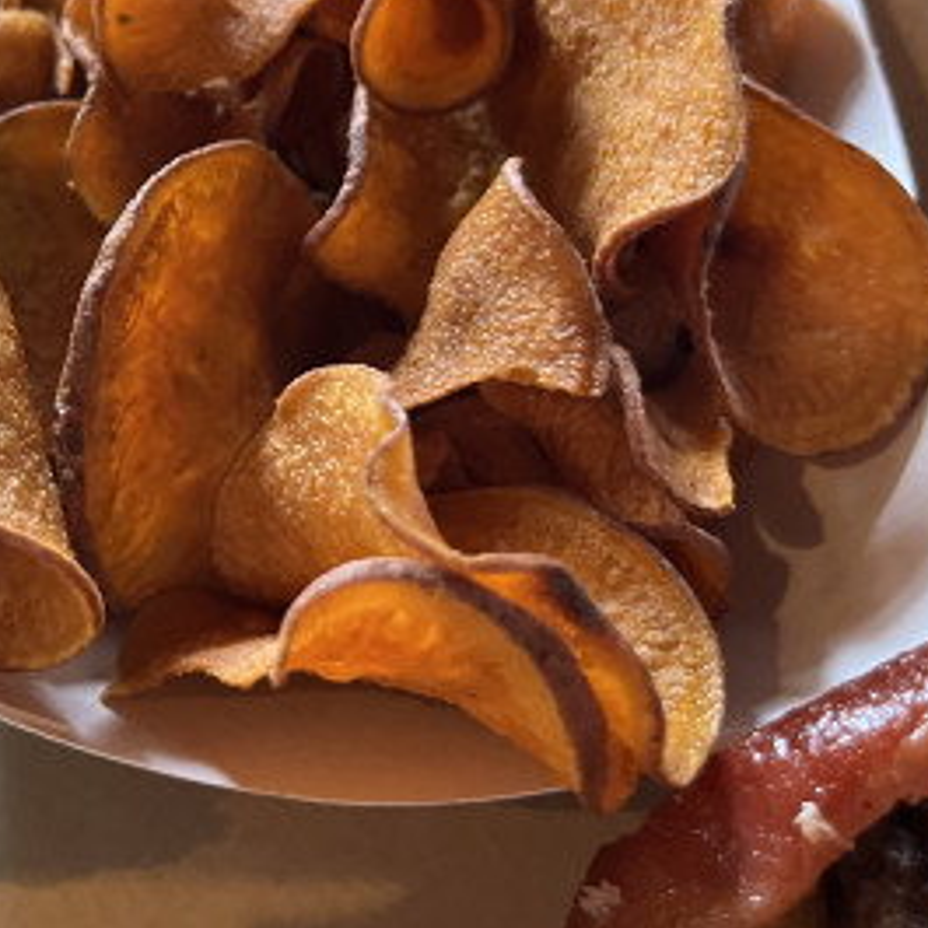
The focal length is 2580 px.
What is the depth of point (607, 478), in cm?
29.4
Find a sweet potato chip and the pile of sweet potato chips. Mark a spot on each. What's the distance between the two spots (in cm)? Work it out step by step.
Sweet potato chip: at (176, 362), depth ≈ 29.6 cm
Pile of sweet potato chips: at (358, 218), depth ≈ 30.6 cm
Gap in the image plane ≈ 2.7 cm
Depth gap = 30.6 - 29.6 = 1.0 cm
Distance = sqrt(gap in the image plane^2 + depth gap^2) = sqrt(2.7^2 + 1.0^2) = 2.9 cm
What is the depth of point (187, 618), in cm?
29.6
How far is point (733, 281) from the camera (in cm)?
32.0
